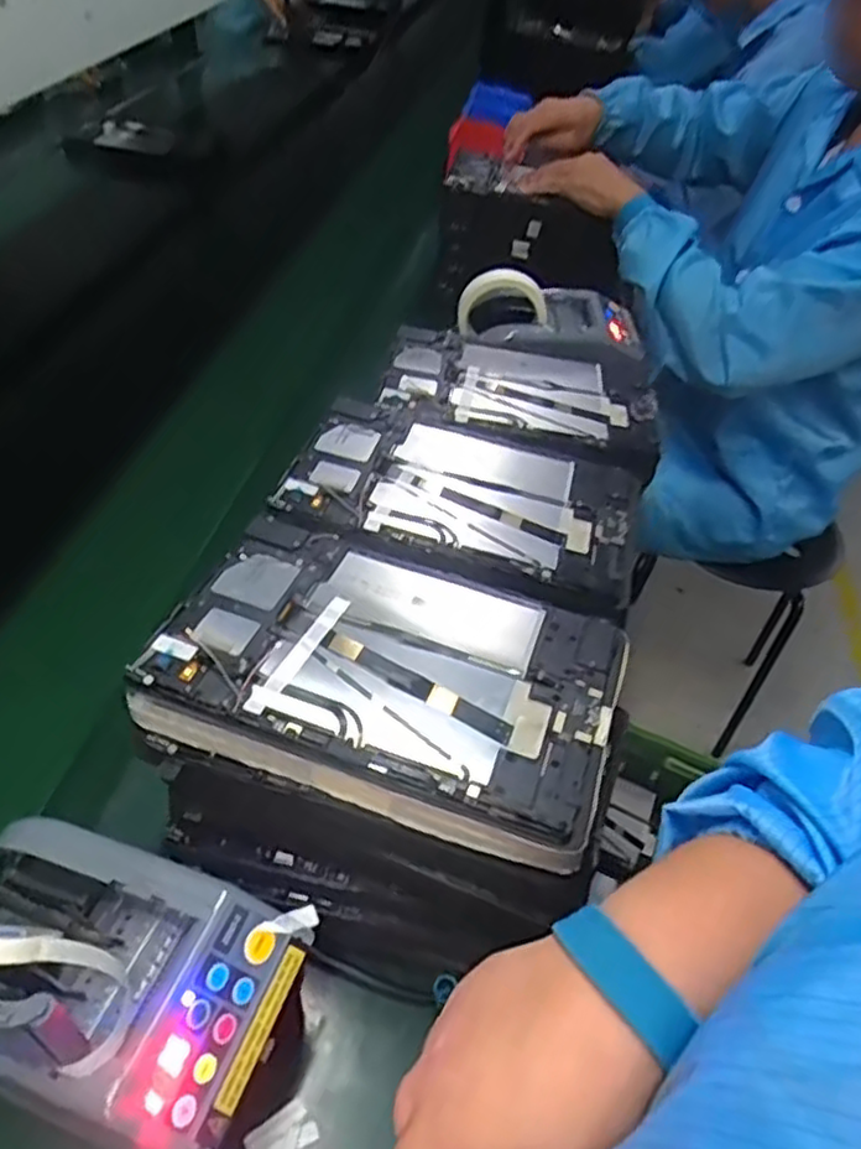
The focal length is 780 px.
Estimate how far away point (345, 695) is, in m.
0.425
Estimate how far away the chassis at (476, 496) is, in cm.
57.4
